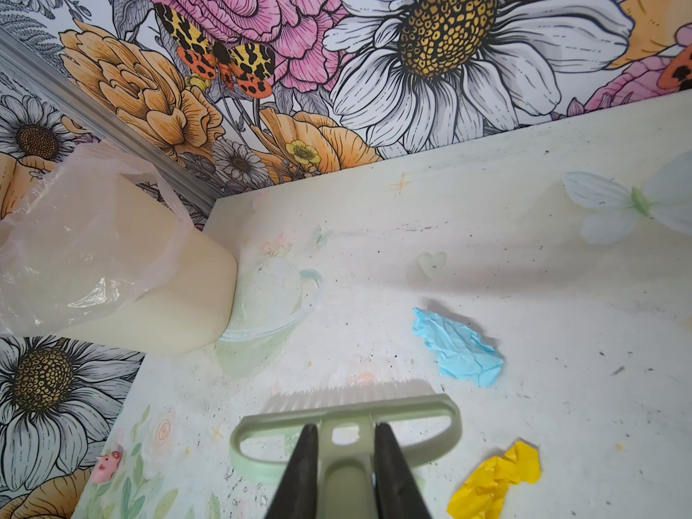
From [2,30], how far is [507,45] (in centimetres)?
73.9

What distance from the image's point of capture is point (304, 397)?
0.354 meters

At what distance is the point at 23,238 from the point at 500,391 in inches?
19.17

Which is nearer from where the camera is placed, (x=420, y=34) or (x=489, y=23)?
(x=489, y=23)

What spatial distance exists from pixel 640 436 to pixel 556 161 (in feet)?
0.806

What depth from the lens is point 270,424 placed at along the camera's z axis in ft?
0.343

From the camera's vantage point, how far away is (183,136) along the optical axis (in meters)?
0.596

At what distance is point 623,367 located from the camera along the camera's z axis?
217 millimetres

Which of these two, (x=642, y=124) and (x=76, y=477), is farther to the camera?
(x=76, y=477)

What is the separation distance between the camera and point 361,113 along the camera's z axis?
1.401ft

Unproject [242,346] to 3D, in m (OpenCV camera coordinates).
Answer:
(-0.164, 0.131, 0.457)

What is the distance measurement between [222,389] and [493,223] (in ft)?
1.427

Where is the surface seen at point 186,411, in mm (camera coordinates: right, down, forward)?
(-260, 232, 463)

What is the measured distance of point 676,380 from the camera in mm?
200

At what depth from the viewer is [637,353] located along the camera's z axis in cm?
21.7

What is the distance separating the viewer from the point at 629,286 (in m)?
0.237

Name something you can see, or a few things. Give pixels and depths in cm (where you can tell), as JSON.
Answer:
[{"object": "clear plastic liner", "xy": [75, 251]}, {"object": "pale green brush", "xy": [416, 407], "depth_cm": 10.4}]

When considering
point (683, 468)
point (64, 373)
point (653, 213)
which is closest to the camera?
point (683, 468)
